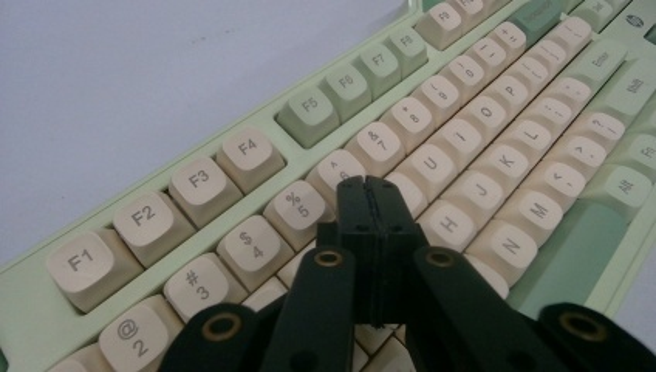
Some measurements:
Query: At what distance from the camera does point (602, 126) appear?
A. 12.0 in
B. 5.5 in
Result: B. 5.5 in
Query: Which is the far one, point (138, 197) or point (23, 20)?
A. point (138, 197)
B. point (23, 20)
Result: B. point (23, 20)
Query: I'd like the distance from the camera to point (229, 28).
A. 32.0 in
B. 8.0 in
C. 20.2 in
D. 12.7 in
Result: B. 8.0 in
